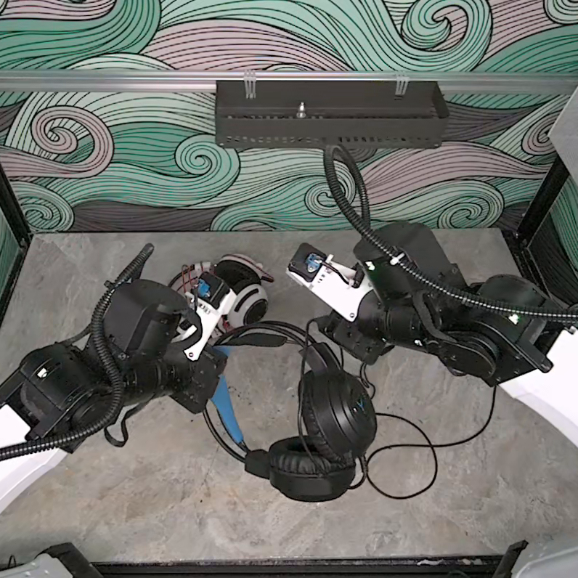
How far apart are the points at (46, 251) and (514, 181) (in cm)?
107.9
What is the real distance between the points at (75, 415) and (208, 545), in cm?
48.1
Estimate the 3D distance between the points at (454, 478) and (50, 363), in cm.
71.4
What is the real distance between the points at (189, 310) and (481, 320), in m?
0.257
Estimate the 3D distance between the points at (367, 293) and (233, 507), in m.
0.471
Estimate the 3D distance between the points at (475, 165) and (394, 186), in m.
0.177
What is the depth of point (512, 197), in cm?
122.3
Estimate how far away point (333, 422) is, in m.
0.541
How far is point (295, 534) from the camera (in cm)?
81.8
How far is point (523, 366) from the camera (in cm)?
40.9
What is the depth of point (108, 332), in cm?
48.3
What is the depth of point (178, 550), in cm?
80.4
